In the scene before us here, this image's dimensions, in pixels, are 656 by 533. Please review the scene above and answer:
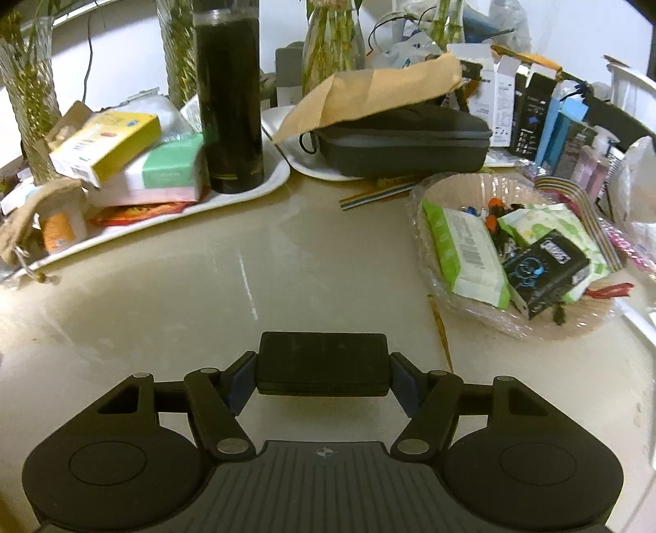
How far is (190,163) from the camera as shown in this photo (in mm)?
265

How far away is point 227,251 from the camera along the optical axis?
0.264 metres

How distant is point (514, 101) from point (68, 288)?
0.663 metres

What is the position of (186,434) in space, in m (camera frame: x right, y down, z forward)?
(-0.080, 0.087, 0.150)

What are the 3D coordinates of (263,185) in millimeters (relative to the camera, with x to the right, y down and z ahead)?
(-67, -109, 323)

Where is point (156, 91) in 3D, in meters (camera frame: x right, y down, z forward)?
(-0.457, -0.526, 0.620)

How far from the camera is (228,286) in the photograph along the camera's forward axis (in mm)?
237

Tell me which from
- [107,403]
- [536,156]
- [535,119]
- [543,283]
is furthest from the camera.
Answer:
[536,156]

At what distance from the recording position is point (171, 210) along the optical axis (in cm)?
27.0

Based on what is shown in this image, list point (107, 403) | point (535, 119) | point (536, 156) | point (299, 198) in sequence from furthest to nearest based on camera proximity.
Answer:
point (536, 156) > point (535, 119) > point (299, 198) > point (107, 403)

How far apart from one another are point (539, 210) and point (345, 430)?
0.282 m

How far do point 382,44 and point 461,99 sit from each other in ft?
1.958

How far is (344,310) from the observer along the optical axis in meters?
0.225

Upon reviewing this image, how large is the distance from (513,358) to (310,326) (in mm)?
156

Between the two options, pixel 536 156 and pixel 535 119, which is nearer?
pixel 535 119

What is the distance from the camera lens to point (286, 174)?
31.9 cm

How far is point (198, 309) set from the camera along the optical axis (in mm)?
220

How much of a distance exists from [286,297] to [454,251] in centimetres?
13.3

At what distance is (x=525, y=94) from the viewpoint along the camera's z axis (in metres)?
0.339

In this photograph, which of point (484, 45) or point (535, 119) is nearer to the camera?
point (484, 45)

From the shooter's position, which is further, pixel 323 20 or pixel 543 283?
pixel 323 20

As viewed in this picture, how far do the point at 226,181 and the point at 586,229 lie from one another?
41.6 cm

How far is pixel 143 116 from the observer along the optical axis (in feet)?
0.851
